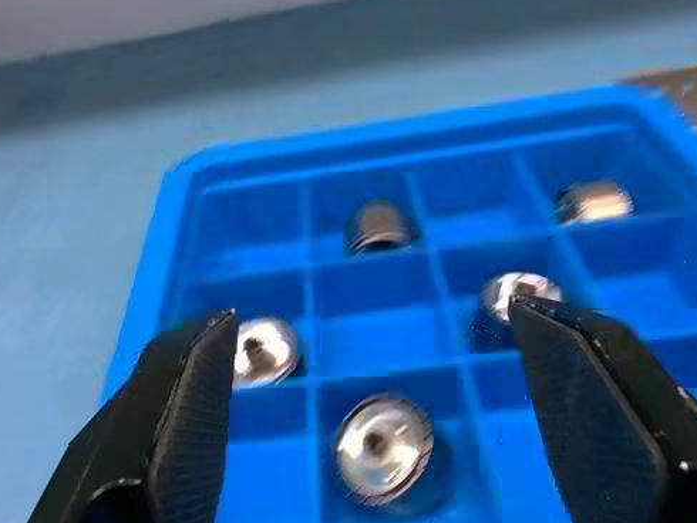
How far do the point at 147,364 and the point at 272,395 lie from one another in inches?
5.00

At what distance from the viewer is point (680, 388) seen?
0.071 m

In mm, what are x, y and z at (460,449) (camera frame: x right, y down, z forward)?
(38, 65, 196)

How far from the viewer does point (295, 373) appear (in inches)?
8.58

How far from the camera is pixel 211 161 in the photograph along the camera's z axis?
268 mm

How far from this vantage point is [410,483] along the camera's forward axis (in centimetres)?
17.6

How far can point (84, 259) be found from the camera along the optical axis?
31.7 centimetres

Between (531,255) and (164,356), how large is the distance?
0.625ft

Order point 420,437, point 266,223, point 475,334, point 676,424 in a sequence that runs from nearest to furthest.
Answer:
point 676,424 → point 420,437 → point 475,334 → point 266,223

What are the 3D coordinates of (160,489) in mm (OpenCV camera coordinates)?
(-21, 26, 63)

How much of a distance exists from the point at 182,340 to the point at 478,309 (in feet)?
0.545

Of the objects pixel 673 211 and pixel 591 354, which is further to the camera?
pixel 673 211

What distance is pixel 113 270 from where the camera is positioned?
306 mm

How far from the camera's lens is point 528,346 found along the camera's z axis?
100 mm

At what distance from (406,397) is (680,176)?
5.70 inches

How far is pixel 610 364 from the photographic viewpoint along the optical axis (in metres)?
0.075

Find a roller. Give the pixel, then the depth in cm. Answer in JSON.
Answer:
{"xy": [384, 445], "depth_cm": 18.4}

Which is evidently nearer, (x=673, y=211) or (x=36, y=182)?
(x=673, y=211)
